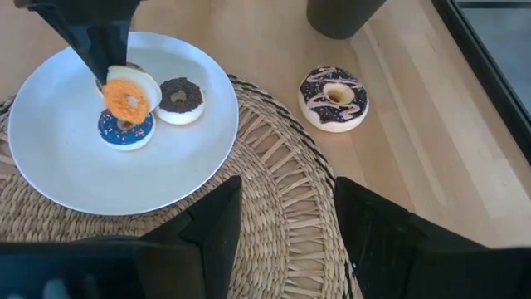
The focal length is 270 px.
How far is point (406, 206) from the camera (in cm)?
29.5
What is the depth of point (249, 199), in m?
0.261
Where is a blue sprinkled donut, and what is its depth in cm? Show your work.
Pixel: (122, 133)
Opposite edges: (98, 126), (150, 130)
Span in pixels = sqrt((150 - 98)^2 + (130 - 126)^2) = 52 px
Actual span ≈ 4.5 cm
Depth = focal length * actual span / span in pixels = 270 * 4.5 / 52 = 23.4 cm
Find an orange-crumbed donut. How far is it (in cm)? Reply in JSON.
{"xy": [122, 91], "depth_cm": 21.5}
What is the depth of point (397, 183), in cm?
30.4
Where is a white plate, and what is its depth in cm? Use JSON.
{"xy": [98, 179], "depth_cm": 24.0}
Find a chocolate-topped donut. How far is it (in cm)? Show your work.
Pixel: (333, 94)
Opposite edges: (308, 74), (357, 124)
Span in pixels = sqrt((357 - 308)^2 + (124 - 74)^2) = 70 px
Actual span ≈ 7.9 cm
Depth = focal length * actual span / span in pixels = 270 * 7.9 / 70 = 30.5 cm
